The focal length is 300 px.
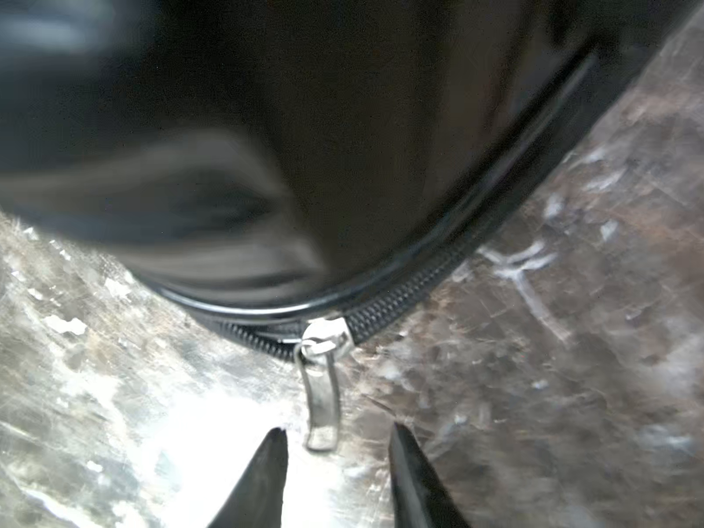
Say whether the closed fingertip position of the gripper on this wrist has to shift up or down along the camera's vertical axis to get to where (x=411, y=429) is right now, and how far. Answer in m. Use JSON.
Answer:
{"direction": "down", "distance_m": 0.030}

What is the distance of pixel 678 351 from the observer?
0.528 feet

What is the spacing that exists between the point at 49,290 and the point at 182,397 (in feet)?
0.473

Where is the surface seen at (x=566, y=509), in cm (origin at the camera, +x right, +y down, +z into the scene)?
(10.0, 10.7, 14.4)

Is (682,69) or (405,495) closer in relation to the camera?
(405,495)

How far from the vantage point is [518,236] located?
189mm

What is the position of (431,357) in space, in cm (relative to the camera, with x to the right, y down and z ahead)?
(4.4, 4.9, 17.1)

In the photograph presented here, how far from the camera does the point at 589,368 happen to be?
0.162 metres

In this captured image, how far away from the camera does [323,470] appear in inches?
6.17

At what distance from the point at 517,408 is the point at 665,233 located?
0.420 ft

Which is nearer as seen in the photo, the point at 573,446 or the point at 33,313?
the point at 573,446

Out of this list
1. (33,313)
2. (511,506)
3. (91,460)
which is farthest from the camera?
(33,313)

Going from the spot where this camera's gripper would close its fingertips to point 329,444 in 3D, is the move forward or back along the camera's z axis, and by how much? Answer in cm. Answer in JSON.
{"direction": "forward", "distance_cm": 6.6}

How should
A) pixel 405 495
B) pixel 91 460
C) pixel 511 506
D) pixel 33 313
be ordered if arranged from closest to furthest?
pixel 405 495 < pixel 511 506 < pixel 91 460 < pixel 33 313

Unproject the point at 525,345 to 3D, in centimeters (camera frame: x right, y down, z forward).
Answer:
(9.5, 4.2, 16.9)

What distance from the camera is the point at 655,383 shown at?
157 mm

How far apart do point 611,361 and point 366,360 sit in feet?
0.417

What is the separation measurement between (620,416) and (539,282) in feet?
0.228

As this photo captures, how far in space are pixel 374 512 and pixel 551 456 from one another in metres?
0.091

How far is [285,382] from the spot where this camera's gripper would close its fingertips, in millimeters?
87

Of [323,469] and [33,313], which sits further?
[33,313]

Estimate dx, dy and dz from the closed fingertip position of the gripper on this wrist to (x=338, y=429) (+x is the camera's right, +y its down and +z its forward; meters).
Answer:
(-0.002, 0.033, 0.068)

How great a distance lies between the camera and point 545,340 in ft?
0.553

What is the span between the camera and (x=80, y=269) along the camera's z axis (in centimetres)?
21.4

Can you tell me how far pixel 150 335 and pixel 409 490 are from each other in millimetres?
193

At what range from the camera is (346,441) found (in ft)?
0.526

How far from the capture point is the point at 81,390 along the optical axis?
0.184 m
